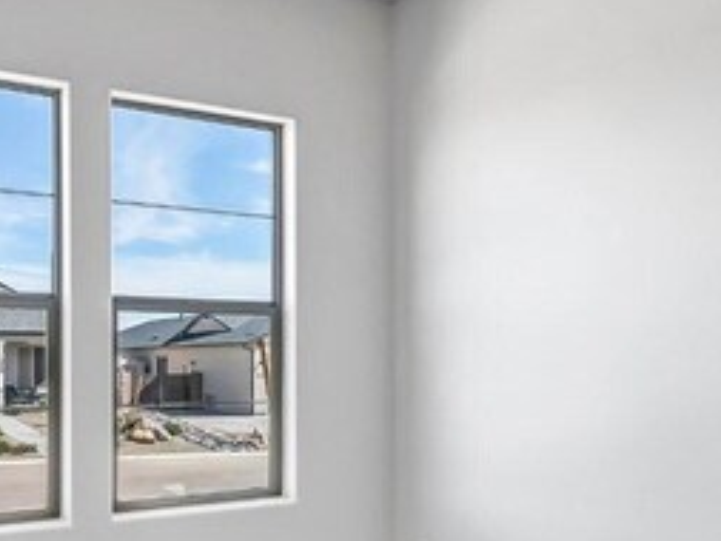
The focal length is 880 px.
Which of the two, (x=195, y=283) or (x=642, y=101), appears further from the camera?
(x=195, y=283)

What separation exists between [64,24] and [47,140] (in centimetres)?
45

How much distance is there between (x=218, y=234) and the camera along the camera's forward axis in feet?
12.8

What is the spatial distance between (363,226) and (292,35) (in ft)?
2.99

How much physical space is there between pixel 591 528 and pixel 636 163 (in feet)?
4.24

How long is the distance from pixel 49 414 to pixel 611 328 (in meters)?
2.14

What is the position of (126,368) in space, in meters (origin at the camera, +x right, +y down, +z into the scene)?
(-0.99, 0.42, 3.59)

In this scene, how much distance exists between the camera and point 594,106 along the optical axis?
3351 mm

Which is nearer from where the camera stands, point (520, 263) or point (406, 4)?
point (520, 263)

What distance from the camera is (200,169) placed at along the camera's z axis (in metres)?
3.88

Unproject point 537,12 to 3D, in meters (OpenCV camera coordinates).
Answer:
(0.66, -0.98, 3.62)

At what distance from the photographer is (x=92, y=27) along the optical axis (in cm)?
348

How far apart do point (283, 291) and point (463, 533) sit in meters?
1.34

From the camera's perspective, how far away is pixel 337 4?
4.22m

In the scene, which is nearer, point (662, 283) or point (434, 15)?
point (662, 283)

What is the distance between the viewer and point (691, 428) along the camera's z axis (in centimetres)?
291

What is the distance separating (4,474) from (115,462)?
0.45 metres

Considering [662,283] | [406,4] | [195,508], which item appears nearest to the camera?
[662,283]

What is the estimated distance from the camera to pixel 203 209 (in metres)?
3.87

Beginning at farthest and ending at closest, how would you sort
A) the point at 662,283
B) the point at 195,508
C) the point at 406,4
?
the point at 406,4, the point at 195,508, the point at 662,283

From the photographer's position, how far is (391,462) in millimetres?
4168

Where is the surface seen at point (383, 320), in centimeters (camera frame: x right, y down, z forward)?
(10, 25, 423)

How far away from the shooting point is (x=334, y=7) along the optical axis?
13.8 feet
